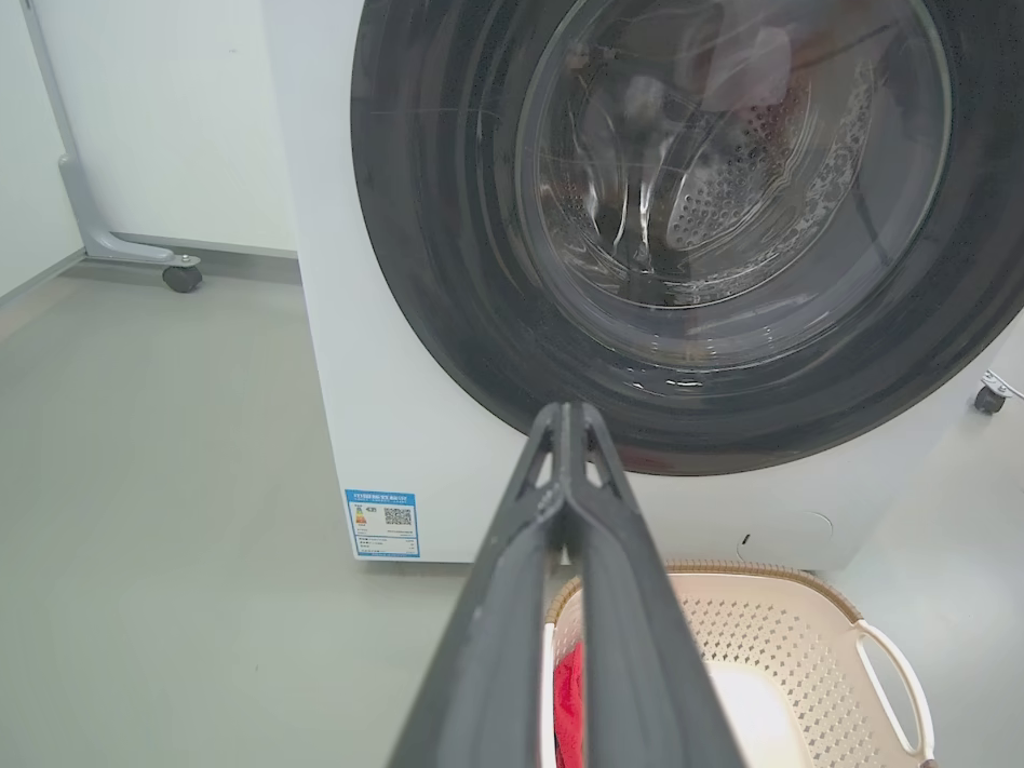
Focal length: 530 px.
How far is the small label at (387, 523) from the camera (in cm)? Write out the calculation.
Physical size ≈ 7.4 cm
Opposite edges: (350, 523), (416, 523)
Size in the image = 416 − 350 = 66 px
Distance = focal length × physical size ÷ size in the image = 530 × 7.4 ÷ 66 = 59.4 cm
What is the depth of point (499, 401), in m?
0.44
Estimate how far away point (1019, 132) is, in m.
0.32
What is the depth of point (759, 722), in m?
0.52
